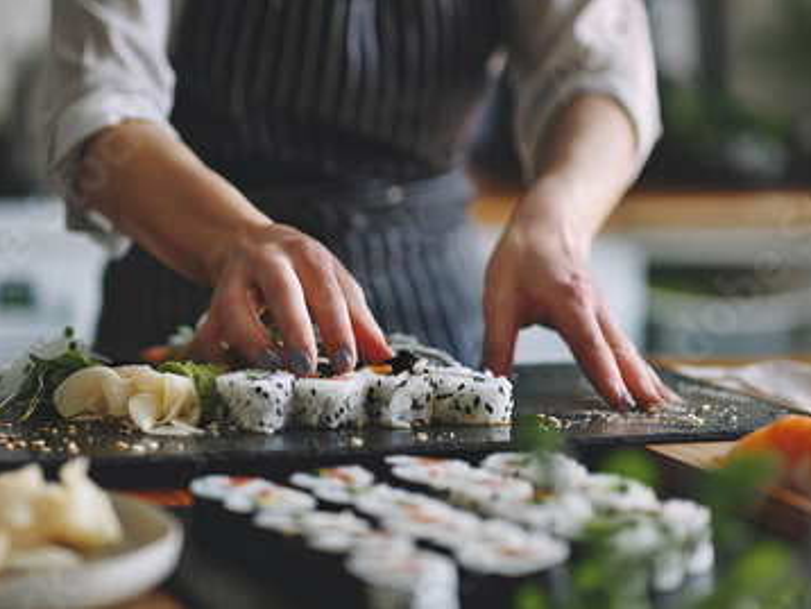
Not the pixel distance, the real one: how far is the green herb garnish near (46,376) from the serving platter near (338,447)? approximately 199 millimetres
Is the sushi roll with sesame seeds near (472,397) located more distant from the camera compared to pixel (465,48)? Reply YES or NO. NO
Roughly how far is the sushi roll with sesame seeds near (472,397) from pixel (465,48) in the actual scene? approximately 421 millimetres
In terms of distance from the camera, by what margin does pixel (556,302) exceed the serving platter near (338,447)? approximately 173 millimetres
